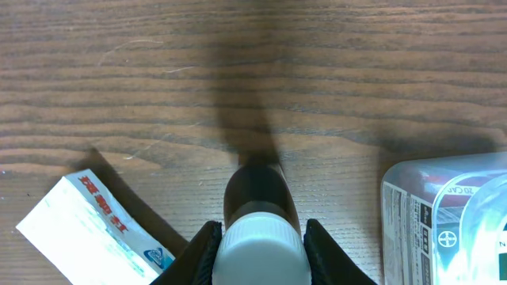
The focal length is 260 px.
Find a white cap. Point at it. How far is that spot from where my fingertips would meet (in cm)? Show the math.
Where the fingertips would meet: pixel (253, 234), depth ≈ 9.5 cm
White cap: pixel (261, 254), depth ≈ 7.1 cm
Ahead = object depth − fingertip depth = 7.1 − 9.5 = -2.4 cm
Right of the fingertips ≈ 0.3 cm
Down from the fingertips ≈ -0.3 cm
Total distance = √(ahead² + right² + down²) = √((-2.4)² + 0.3² + (-0.3)²) = 2.4 cm
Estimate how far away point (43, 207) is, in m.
0.158
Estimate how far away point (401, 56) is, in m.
0.173
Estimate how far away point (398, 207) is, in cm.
15.1
